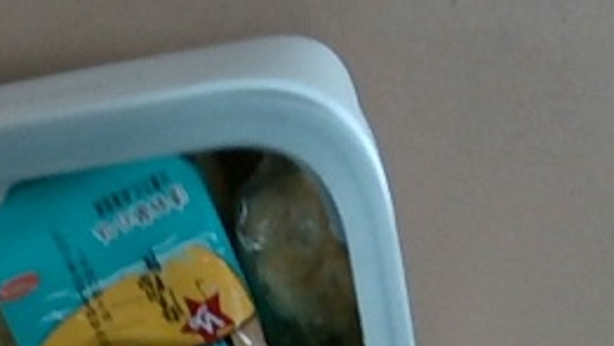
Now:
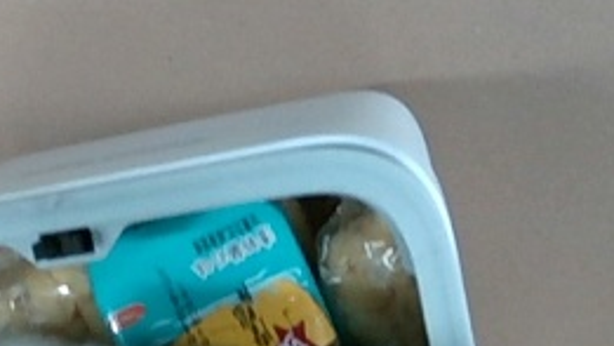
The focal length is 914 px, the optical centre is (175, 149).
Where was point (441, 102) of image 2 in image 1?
[373, 49]
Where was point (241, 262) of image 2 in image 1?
[148, 226]
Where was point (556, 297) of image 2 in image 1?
[489, 262]
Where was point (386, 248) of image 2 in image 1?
[313, 210]
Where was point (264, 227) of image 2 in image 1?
[175, 186]
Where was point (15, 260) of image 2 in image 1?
out of view
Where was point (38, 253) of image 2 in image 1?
out of view
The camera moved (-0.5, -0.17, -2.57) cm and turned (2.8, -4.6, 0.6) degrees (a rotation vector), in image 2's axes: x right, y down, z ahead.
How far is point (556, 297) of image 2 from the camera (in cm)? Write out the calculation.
In image 1: (489, 262)
Lens distortion: small
Corrected for the turn = (489, 262) rotated by (-2.8, 4.6, -0.6) degrees = (578, 308)
Shift in x = 578 − 556 = 22 px
Pixels from centre = 578 − 175 = 403 px
Depth = (focal length × move right − pixels from centre × move ahead) ÷ shift = (914 × (-0.5) − 403 × (-2.57)) ÷ 22 = (-457 − (-1035.71)) ÷ 22 = 578.71 ÷ 22 = 26.3 cm
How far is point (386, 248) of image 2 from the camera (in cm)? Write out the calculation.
In image 1: (313, 210)
Lens distortion: small
Corrected for the turn = (313, 210) rotated by (-2.8, 4.6, -0.6) degrees = (391, 255)
Shift in y = 255 − 248 = 7 px, too small to triangulate
Depth ≈ 19.2 cm
